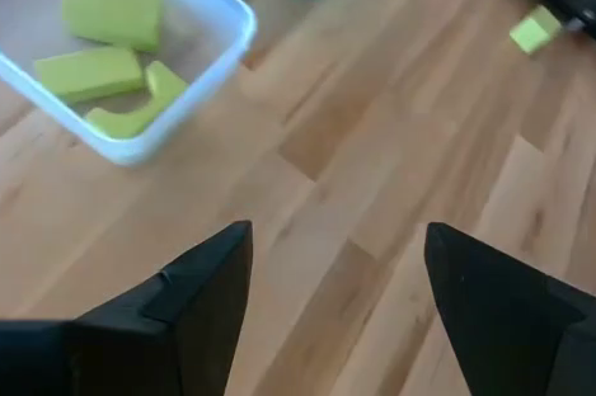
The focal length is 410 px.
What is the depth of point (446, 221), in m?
0.340
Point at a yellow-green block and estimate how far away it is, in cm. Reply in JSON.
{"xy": [87, 74], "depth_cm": 27.0}
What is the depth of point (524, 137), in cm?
40.0
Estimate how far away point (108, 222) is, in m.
0.261
